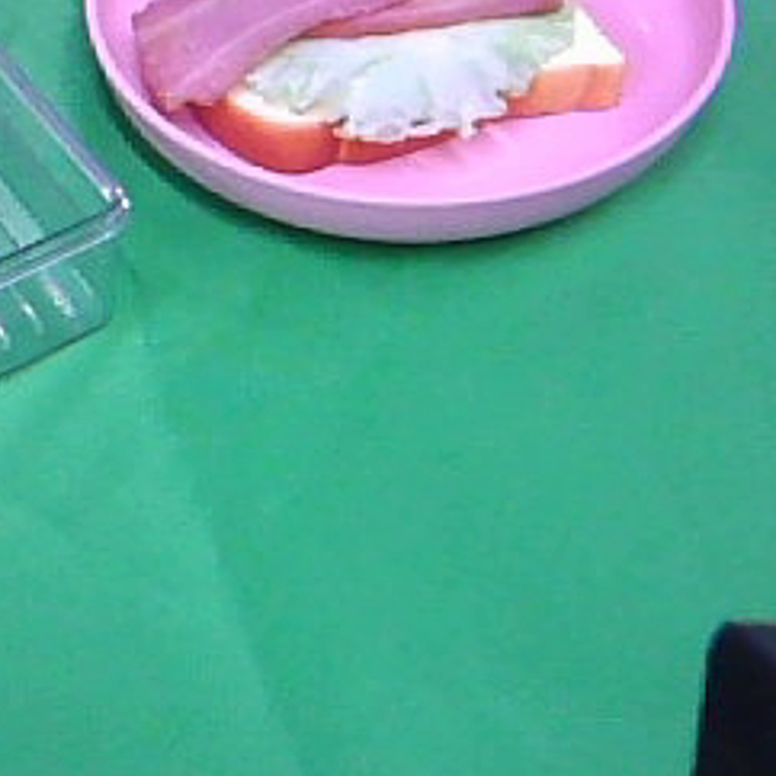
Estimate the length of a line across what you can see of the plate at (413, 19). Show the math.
Actual size: about 20.8 cm
Edges: (88, 19), (732, 19)
Size in pixels = 732 - 88 = 644 px
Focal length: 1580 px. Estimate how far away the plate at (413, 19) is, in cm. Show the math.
Distance from the camera = focal length * actual size / size in pixels = 1580 * 20.8 / 644 = 51.0 cm
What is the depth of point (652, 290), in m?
0.474
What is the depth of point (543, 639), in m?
0.398
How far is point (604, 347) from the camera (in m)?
0.459
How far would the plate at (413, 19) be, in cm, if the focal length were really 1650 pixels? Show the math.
Distance from the camera = focal length * actual size / size in pixels = 1650 * 20.8 / 644 = 53.3 cm
